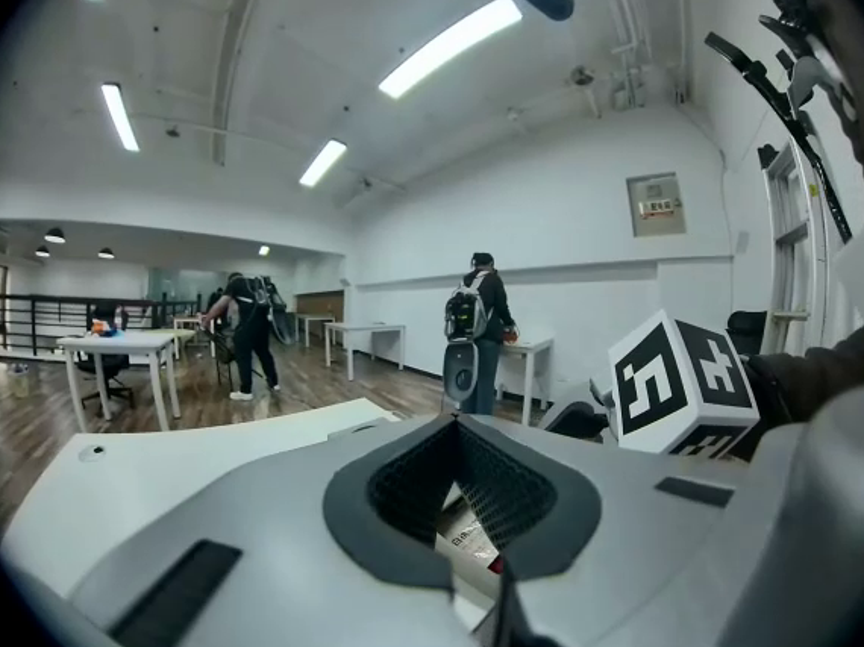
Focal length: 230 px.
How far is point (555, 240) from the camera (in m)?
2.08
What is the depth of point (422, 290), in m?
3.29
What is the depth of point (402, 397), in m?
2.46
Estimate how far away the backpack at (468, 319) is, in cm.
175.9
